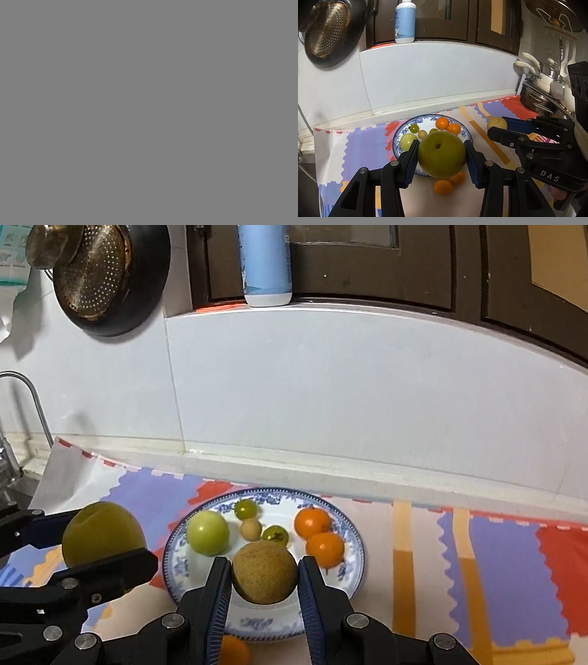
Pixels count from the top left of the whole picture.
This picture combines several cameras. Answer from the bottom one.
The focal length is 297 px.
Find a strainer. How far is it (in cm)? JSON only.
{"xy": [106, 266], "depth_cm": 25.5}
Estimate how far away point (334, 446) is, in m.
0.369
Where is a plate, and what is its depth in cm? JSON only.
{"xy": [349, 567], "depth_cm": 28.8}
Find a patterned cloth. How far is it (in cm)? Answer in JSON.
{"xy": [500, 563], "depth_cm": 27.0}
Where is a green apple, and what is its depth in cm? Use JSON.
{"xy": [207, 532], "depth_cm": 30.7}
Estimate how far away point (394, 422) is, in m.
0.324
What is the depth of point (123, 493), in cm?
43.2
